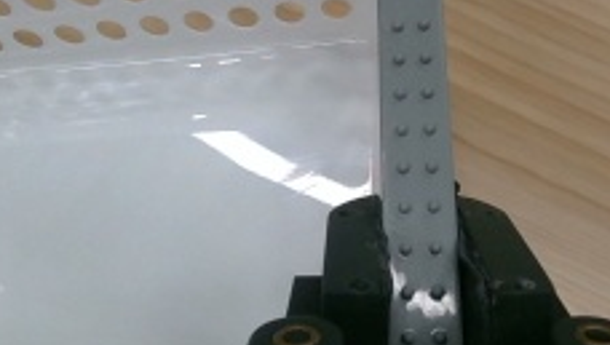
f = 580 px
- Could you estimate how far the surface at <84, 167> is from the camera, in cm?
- 18.8 centimeters.
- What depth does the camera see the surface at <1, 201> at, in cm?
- 18.8 centimeters.
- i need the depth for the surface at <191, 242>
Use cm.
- 17.1 centimeters.
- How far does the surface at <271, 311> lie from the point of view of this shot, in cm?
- 15.7 centimeters.
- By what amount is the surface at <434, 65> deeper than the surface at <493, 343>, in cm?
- 2.0 centimeters.
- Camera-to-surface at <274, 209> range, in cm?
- 16.7 centimeters.
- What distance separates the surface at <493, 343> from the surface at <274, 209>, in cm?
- 10.4 centimeters.
